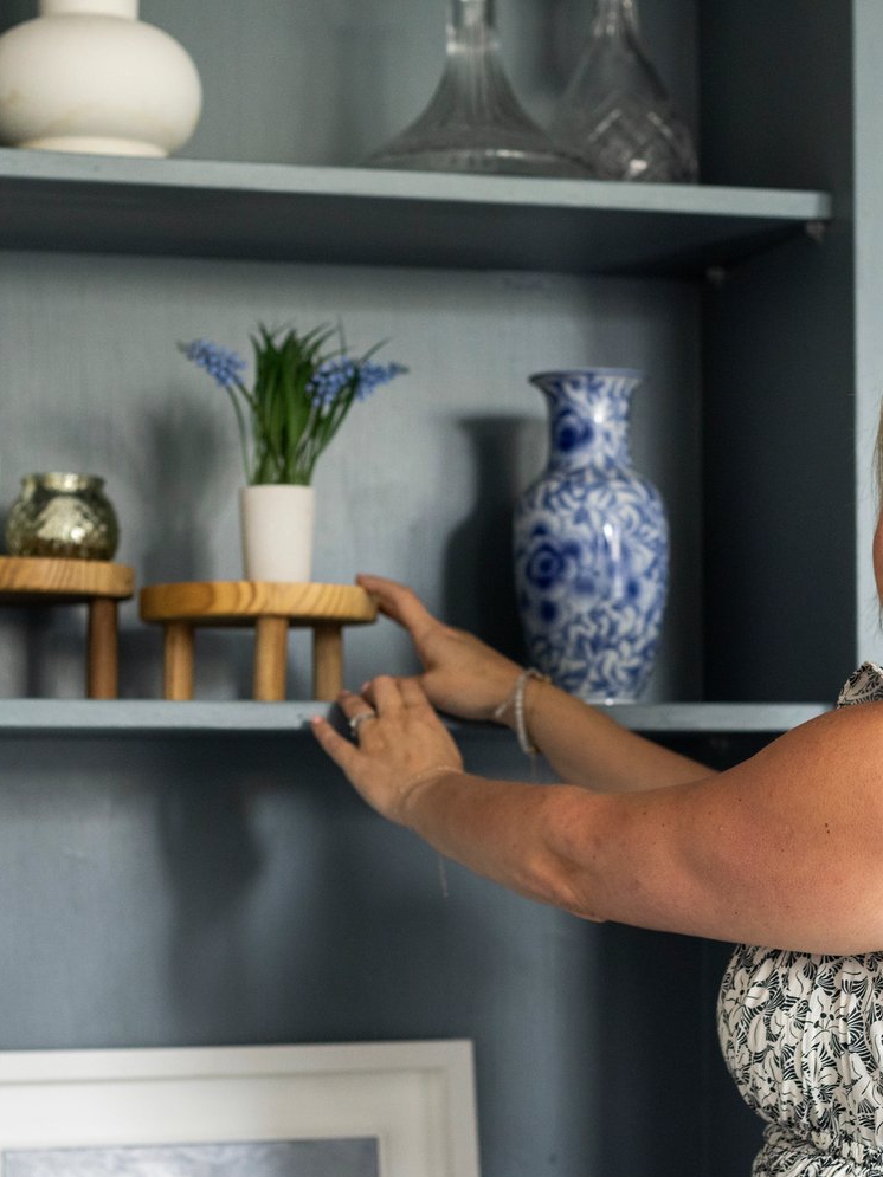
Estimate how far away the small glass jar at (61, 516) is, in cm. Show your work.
Edges: (4, 522), (118, 522)
Physical span ≈ 9.7 cm
Span in the image = 118 − 4 = 114 px
Focal length ≈ 2180 px
Depth = focal length × physical span / span in the image = 2180 × 9.7 / 114 = 185.5 cm
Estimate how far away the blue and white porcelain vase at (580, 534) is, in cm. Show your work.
Edges: (590, 369), (588, 701)
Physical span ≈ 29.4 cm
Span in the image = √((590 − 588)² + (701 − 369)²) = 332 px
Depth = focal length × physical span / span in the image = 2180 × 29.4 / 332 = 193.0 cm
